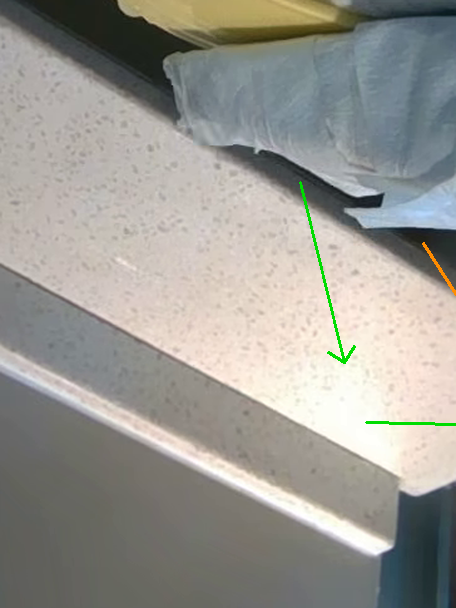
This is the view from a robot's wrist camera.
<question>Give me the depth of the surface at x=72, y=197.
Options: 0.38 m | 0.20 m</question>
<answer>0.38 m</answer>
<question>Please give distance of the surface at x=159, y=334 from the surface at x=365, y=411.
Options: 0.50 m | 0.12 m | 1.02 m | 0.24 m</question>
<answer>0.12 m</answer>
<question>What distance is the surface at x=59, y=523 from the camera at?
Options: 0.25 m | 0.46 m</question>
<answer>0.46 m</answer>
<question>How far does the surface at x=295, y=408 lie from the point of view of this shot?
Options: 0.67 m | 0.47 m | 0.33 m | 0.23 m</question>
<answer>0.47 m</answer>
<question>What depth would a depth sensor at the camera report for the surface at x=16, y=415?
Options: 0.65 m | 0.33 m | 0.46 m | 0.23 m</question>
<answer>0.46 m</answer>
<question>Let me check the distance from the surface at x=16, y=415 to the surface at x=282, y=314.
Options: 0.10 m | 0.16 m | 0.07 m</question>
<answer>0.16 m</answer>
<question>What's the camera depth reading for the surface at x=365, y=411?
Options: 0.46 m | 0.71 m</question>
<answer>0.46 m</answer>
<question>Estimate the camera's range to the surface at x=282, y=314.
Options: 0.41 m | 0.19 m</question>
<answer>0.41 m</answer>
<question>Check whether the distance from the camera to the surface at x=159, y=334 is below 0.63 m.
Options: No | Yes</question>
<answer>Yes</answer>
